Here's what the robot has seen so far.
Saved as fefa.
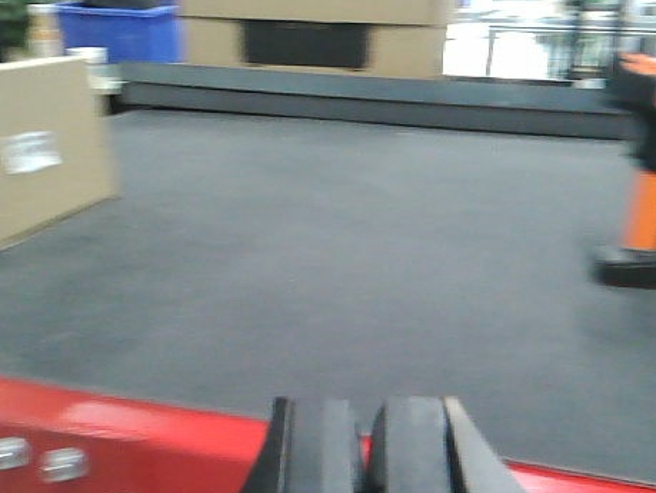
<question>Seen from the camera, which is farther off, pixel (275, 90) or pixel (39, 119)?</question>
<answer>Pixel (275, 90)</answer>
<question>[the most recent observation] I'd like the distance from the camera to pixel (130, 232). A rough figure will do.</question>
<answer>0.69 m</answer>
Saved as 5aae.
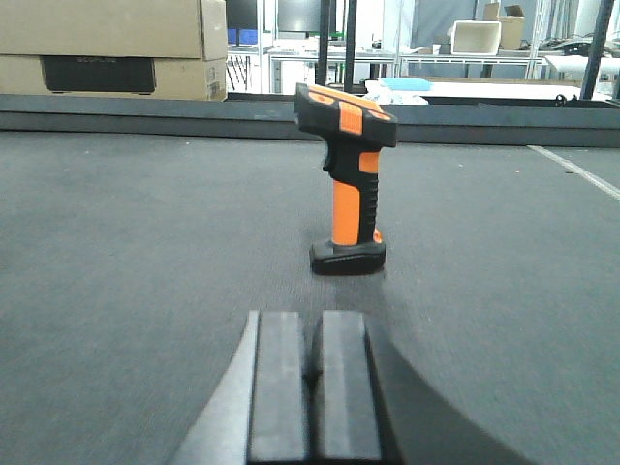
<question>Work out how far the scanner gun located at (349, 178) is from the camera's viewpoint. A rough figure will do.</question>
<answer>0.45 m</answer>
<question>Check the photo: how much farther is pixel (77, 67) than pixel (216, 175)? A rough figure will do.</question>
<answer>0.25 m</answer>
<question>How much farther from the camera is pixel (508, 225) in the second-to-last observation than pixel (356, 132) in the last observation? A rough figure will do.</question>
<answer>0.30 m</answer>
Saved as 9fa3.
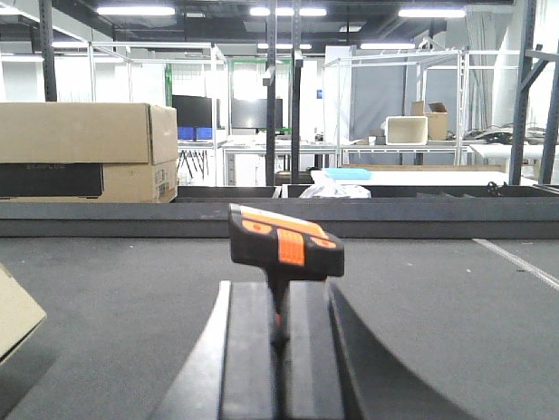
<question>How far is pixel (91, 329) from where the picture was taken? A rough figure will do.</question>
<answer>0.58 m</answer>
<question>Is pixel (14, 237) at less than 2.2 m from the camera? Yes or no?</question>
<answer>Yes</answer>
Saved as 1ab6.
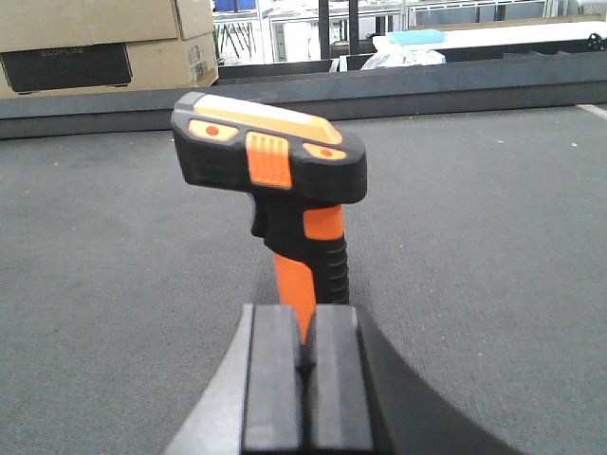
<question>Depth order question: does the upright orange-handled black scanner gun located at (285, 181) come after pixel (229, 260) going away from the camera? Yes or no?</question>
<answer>No</answer>
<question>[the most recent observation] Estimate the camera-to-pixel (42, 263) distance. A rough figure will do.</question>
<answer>0.49 m</answer>
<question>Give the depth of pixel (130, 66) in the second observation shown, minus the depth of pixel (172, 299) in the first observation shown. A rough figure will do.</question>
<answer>0.50 m</answer>
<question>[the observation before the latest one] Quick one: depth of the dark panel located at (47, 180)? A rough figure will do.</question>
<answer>1.01 m</answer>
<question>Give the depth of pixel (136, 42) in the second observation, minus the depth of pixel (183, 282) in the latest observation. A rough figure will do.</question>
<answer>0.59 m</answer>
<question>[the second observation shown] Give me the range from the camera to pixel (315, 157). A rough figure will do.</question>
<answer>0.91 m</answer>
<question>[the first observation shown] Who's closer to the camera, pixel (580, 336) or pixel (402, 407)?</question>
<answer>Pixel (402, 407)</answer>
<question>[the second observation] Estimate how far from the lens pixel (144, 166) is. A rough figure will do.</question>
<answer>0.85 m</answer>
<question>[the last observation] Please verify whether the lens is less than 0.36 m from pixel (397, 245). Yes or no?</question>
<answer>No</answer>
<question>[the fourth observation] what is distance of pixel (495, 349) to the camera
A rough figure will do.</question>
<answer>0.32 m</answer>
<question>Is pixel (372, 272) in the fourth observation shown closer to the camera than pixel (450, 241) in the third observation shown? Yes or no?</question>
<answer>Yes</answer>
